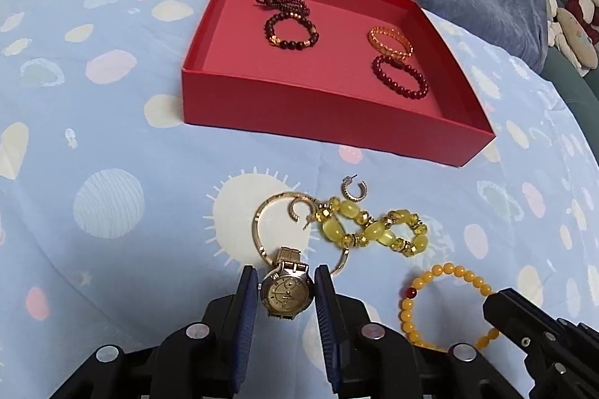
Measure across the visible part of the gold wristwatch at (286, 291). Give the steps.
Actual size ≈ 2.6 cm
Opposite edges: (274, 317), (301, 261)
Size in pixels = √((301 − 274)² + (317 − 261)²) = 62 px
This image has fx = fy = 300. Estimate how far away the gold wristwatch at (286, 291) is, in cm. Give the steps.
Distance = focal length × actual size / size in pixels = 300 × 2.6 / 62 = 12.6 cm
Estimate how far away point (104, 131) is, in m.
0.183
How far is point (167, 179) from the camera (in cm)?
17.8
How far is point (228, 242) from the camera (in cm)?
17.0
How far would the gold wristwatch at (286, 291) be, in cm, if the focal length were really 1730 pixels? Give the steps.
Distance = focal length × actual size / size in pixels = 1730 × 2.6 / 62 = 72.5 cm
